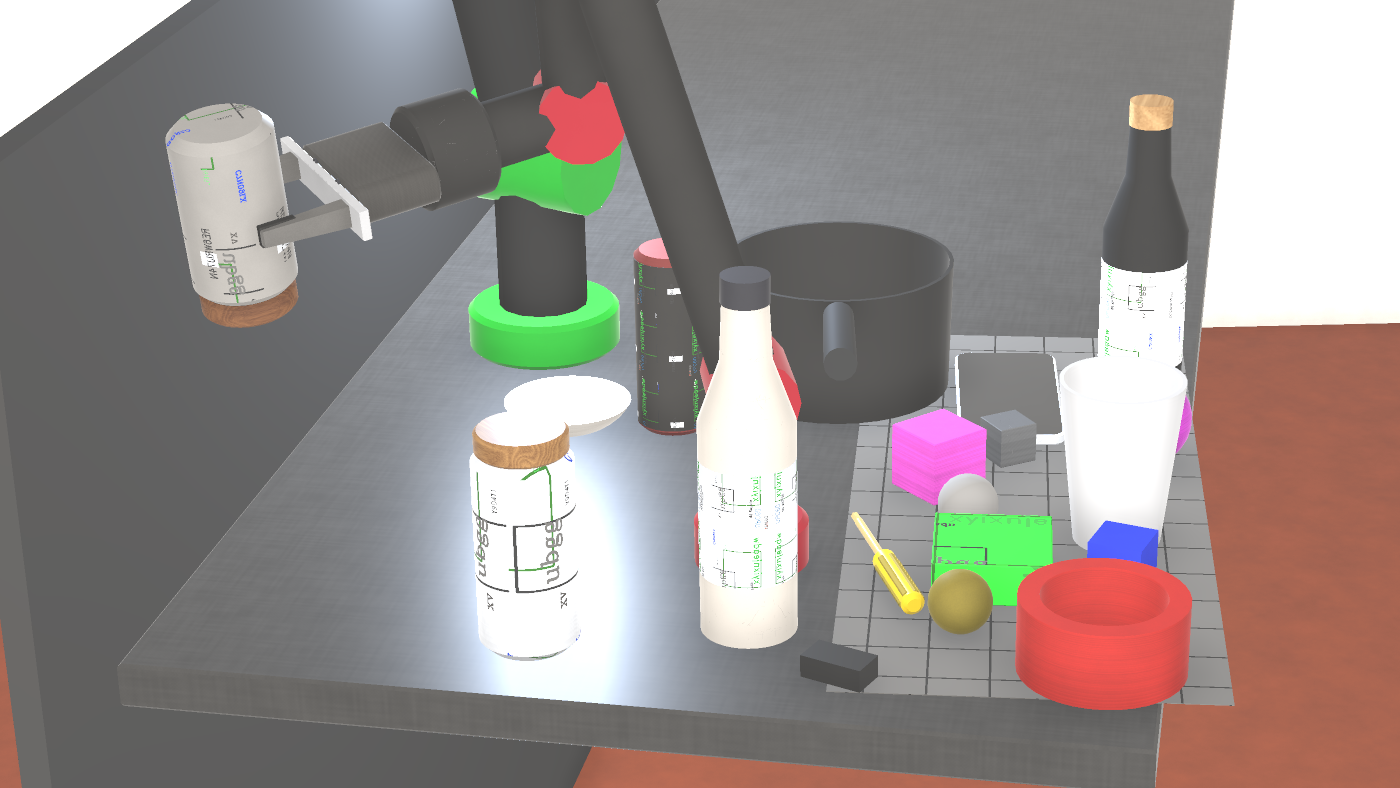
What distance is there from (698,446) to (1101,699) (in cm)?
28.0

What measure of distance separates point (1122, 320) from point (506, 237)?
46.7 centimetres

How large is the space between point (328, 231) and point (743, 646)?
35.3 cm

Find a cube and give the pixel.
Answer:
[935,452]

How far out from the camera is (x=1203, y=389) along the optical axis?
4.163 metres

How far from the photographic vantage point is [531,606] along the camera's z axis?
167.9cm

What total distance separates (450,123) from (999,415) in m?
0.472

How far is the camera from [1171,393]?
181.6cm

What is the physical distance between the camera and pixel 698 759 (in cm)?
319.7

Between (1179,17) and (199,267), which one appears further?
(1179,17)

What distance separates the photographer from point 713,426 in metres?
1.663

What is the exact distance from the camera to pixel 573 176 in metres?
2.074

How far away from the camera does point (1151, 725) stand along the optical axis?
161.5cm

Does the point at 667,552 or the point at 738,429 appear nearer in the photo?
the point at 738,429

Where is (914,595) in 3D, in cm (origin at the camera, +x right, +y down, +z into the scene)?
(13.2, 12.4, 173.9)

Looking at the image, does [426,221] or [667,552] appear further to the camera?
[426,221]

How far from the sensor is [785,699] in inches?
65.00

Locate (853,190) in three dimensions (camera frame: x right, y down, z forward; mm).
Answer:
(136, -181, 2500)

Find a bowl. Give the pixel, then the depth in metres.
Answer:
(573, 401), 2.054 metres
